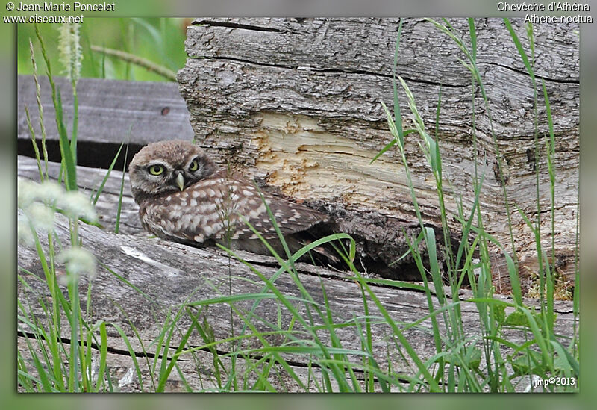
the weathered wooden log at x=212, y=280 distance from the spot at pixel x=33, y=197	224 mm.
the spot at pixel x=158, y=197 distance from the gray wood plank at x=107, y=110	128 mm.
the spot at pixel x=569, y=150 distance from the spot at pixel x=396, y=39	237 mm.
the weathered wooden log at x=212, y=280 range from camera	1028 mm.
